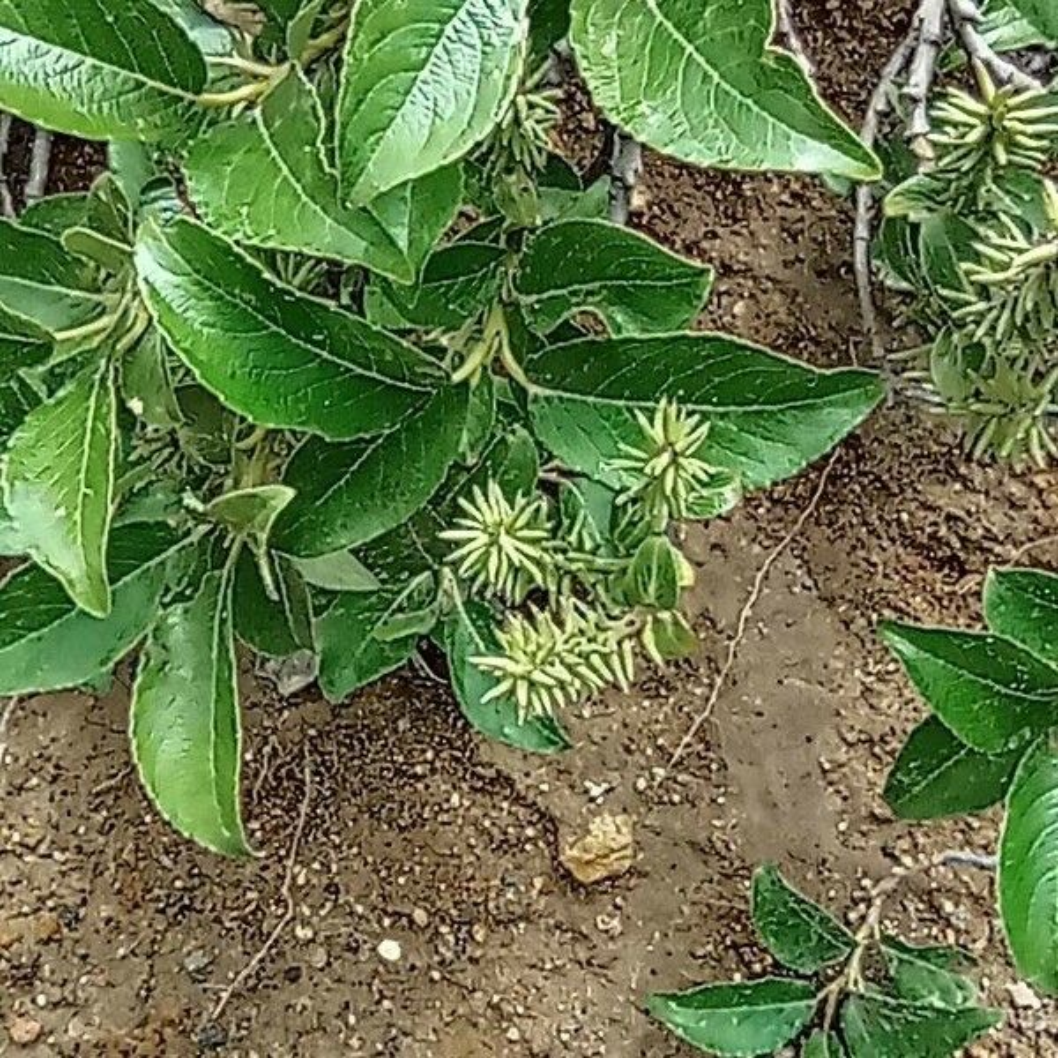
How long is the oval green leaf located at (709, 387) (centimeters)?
~4.3 cm
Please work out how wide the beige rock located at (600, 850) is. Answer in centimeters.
~1.0 cm
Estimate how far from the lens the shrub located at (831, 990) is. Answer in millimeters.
~451 mm
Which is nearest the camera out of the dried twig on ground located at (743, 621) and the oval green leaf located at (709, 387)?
The oval green leaf
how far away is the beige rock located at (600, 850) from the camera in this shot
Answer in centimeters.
~49.2 cm
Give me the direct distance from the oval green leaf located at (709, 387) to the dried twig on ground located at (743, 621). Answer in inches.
~5.7 in
